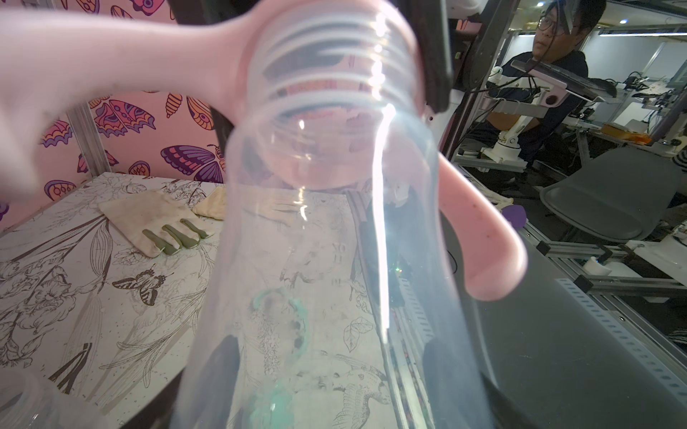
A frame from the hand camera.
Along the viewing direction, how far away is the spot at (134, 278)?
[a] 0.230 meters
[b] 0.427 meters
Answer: b
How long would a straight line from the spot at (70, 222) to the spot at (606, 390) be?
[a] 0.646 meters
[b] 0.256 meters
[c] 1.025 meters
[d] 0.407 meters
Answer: c
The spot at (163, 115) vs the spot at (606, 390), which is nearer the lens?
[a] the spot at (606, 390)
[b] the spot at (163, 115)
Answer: a
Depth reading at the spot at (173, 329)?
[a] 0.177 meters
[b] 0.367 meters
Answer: b
